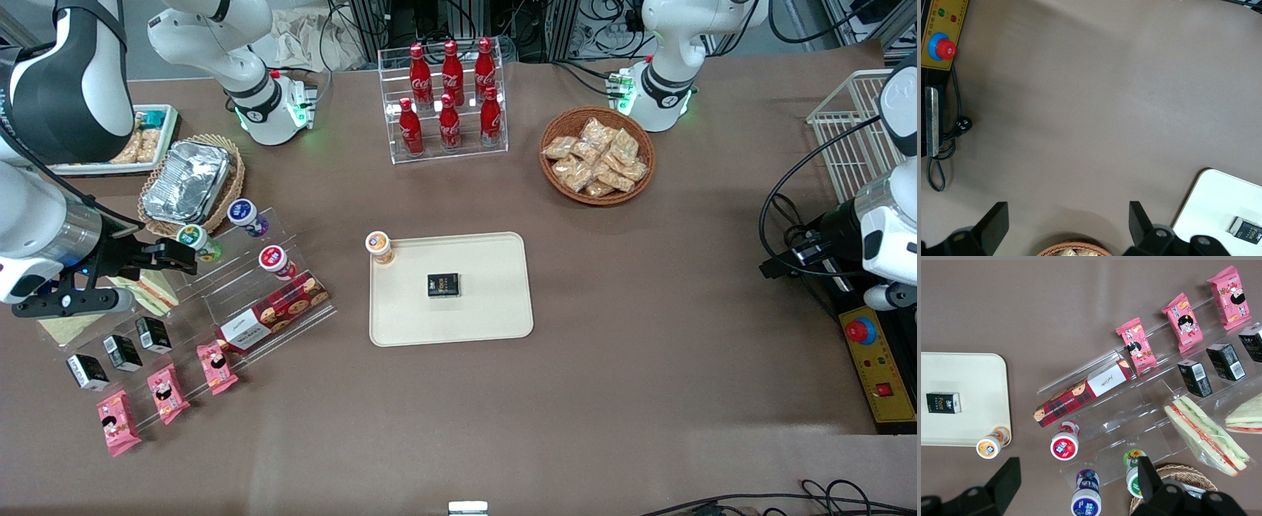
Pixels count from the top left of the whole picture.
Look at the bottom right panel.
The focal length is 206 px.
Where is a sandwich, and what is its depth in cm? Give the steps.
Position in the image: (1206, 434)
Opposite edges: (1191, 450), (1218, 425)
Apparent size = sqrt((1218 - 1191)^2 + (450 - 425)^2) = 37 px
Physical size: about 6.7 cm
Distance from the camera = focal length * physical size / apparent size = 206 * 6.7 / 37 = 37.3 cm
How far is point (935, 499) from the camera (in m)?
0.092
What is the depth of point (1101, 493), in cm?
62.5
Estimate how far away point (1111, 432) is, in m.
0.564
